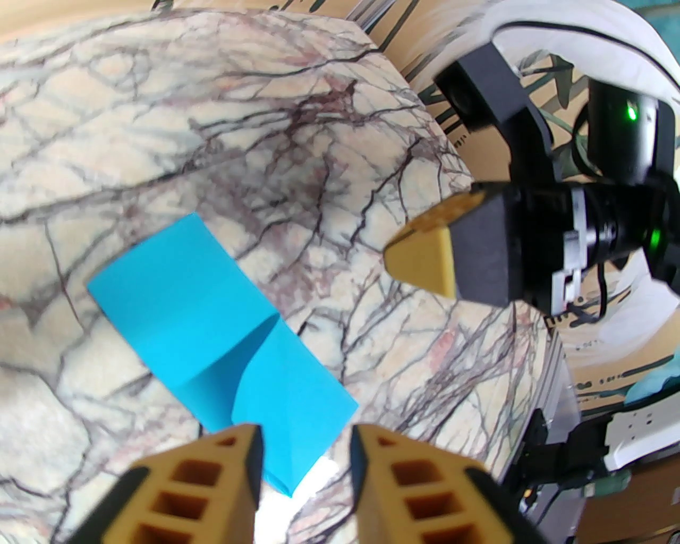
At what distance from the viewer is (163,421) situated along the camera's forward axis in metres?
0.19

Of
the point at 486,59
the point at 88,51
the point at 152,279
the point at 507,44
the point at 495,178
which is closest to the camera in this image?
the point at 486,59

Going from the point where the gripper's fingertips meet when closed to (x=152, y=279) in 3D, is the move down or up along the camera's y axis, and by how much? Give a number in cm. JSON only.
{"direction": "up", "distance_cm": 3.5}

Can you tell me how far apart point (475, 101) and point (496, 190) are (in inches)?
1.93

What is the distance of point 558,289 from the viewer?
0.458 ft

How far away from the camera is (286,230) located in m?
0.29

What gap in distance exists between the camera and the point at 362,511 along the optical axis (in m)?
0.07

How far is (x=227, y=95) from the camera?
30.7 cm

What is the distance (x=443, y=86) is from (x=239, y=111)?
0.654 ft

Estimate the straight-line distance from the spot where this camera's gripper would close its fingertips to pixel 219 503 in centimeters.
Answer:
4.1

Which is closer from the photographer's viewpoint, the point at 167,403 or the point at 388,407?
the point at 167,403

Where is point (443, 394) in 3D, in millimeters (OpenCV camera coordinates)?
(137, 134, 322)

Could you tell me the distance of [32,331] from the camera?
0.16 m

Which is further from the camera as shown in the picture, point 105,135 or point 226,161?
point 226,161

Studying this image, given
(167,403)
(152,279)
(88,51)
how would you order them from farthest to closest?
(88,51) → (152,279) → (167,403)

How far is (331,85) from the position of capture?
40.5 centimetres

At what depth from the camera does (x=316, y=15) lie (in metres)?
0.47

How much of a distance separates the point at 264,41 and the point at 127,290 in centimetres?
34.2

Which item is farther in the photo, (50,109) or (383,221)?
(383,221)

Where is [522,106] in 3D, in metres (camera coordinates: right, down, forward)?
(0.113, -0.082, 0.146)

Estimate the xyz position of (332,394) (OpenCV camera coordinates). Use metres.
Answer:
(0.019, 0.100, 0.253)

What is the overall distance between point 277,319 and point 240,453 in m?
0.18

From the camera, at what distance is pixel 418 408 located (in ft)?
0.98

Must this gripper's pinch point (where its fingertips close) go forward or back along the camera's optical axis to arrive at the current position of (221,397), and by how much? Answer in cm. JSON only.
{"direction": "forward", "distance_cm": 12.0}

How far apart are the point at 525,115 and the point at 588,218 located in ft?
0.23

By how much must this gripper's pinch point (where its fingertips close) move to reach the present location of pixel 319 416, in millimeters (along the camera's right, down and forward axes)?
(14, 66, 149)

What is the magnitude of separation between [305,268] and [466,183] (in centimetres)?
36.3
